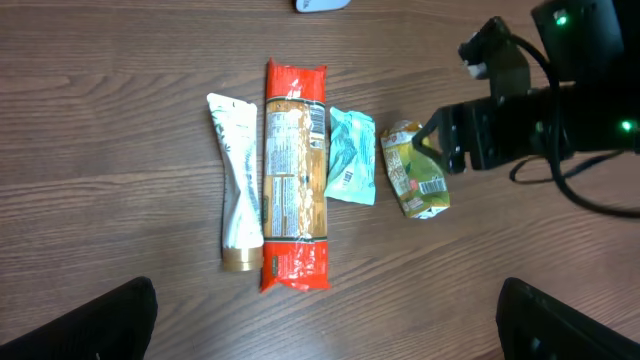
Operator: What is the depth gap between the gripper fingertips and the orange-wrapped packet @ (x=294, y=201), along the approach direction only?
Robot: 28.2 cm more.
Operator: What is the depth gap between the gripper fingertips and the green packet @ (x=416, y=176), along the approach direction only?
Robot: 33.9 cm more.
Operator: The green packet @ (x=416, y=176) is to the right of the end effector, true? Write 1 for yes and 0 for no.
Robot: 1
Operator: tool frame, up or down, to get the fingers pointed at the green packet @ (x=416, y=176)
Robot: To aim directly at the green packet @ (x=416, y=176), the end effector must shift, in its own frame, down.
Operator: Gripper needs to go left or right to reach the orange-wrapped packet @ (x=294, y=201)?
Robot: left
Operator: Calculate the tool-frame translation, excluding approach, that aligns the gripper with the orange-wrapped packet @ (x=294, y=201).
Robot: The gripper should go 3.3 cm left and 12.9 cm down.
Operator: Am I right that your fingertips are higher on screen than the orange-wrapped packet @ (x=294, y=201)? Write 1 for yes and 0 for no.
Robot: 0.
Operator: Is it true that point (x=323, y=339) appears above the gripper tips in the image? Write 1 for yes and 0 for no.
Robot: 0.
